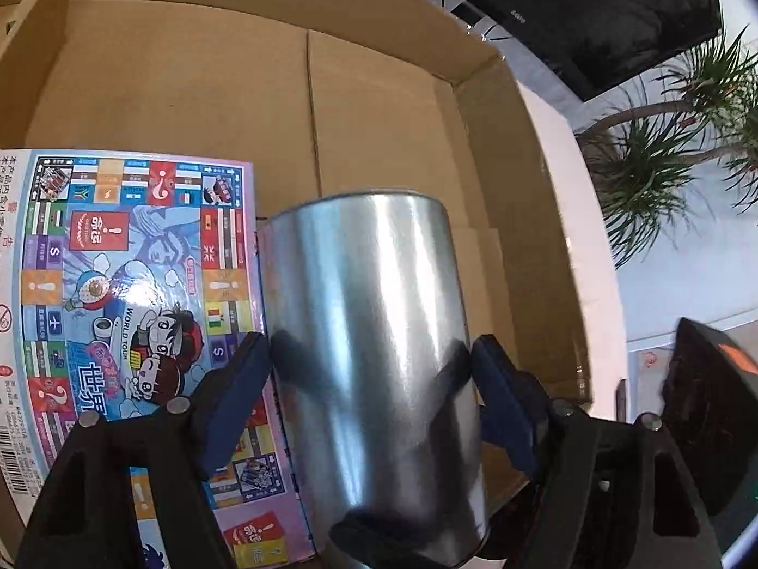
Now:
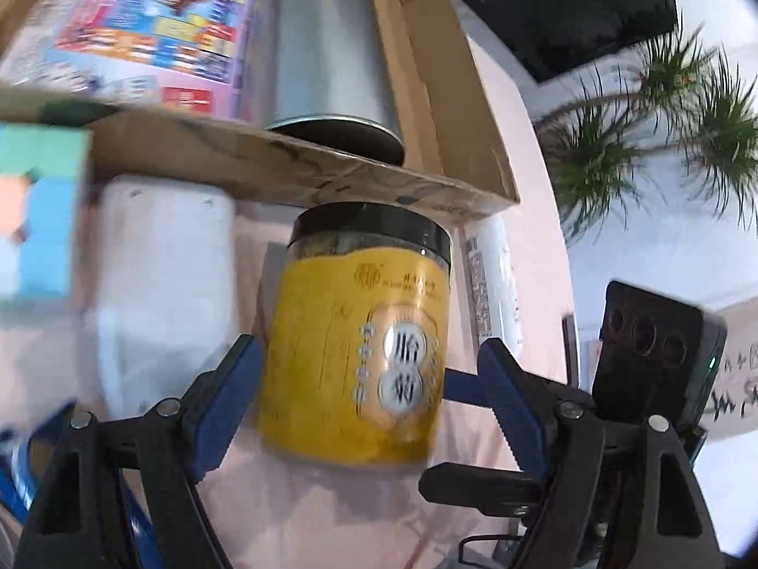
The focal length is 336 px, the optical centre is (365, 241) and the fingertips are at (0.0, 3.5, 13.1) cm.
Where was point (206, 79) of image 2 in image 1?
[260, 499]
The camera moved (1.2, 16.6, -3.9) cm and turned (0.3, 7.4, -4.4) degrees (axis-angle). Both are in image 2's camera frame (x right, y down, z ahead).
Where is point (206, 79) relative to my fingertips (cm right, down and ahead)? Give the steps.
In image 1: (260, 499)
Lens distortion: too large to triangulate
Depth ~ 12.7 cm
Right of the camera ~ -7.2 cm
Down from the camera ~ -7.4 cm
Offset = (right, down, depth) - fingertips = (-7.2, -7.4, 12.7) - (0.0, 3.5, 13.1) = (-7.2, -10.9, -0.4) cm
Between the fingers? no
